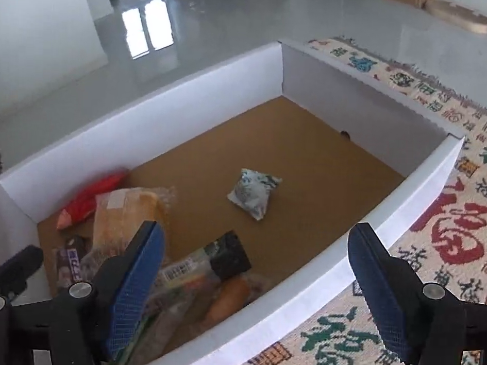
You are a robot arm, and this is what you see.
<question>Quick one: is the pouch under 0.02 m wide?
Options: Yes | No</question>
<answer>No</answer>
